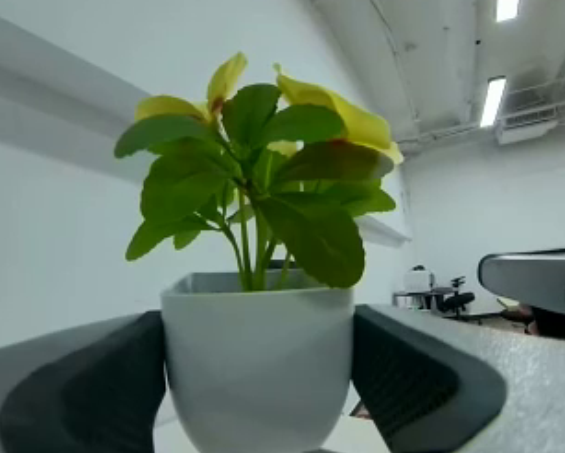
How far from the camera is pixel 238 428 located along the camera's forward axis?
8.2 cm

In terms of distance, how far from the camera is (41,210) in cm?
43.3

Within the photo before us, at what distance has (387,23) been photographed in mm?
1902

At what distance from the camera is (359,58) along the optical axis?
2.47 m

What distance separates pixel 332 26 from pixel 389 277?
2.85 m

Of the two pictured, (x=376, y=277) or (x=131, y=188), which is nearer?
(x=131, y=188)

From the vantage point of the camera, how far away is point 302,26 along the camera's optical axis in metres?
1.42

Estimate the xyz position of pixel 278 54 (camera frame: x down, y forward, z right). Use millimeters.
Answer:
(-748, 1071, -5)

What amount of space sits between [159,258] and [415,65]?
11.473 feet

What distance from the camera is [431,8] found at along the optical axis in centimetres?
200.2

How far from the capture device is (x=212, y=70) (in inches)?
26.69

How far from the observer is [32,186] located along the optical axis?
1.365ft

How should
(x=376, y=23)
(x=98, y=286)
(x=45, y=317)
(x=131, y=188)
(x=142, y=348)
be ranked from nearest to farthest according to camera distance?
1. (x=142, y=348)
2. (x=45, y=317)
3. (x=98, y=286)
4. (x=131, y=188)
5. (x=376, y=23)

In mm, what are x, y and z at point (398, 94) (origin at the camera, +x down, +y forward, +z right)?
(-1593, 3127, 1483)

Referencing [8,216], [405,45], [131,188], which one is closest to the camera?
[8,216]

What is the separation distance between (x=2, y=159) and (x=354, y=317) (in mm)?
620

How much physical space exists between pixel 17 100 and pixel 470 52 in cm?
392.1

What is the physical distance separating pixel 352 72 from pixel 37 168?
9.075 ft

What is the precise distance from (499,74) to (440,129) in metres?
1.29

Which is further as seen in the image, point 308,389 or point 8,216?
point 8,216

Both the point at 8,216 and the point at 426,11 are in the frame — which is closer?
the point at 8,216

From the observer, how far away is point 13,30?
0.850ft

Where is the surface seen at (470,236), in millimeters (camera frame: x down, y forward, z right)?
(267, 4533, 3294)
